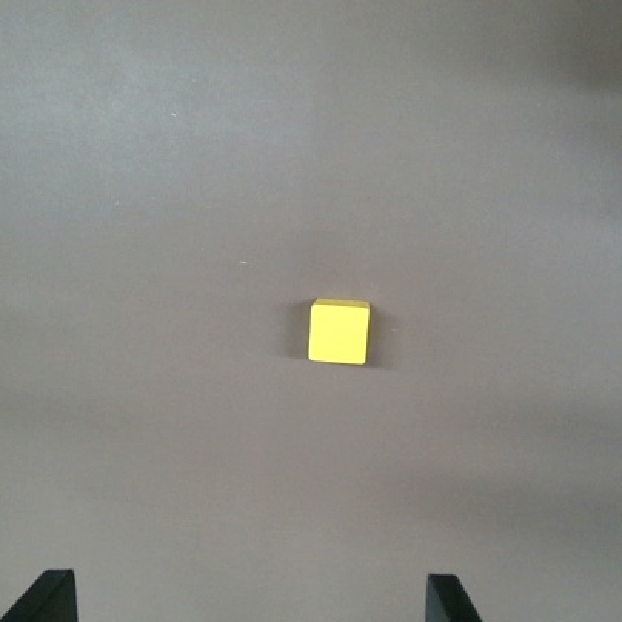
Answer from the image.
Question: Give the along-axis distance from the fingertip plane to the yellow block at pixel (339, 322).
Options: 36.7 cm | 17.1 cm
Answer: 36.7 cm

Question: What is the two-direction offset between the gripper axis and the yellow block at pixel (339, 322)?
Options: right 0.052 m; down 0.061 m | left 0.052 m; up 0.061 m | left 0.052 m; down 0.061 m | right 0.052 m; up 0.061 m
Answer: right 0.052 m; up 0.061 m

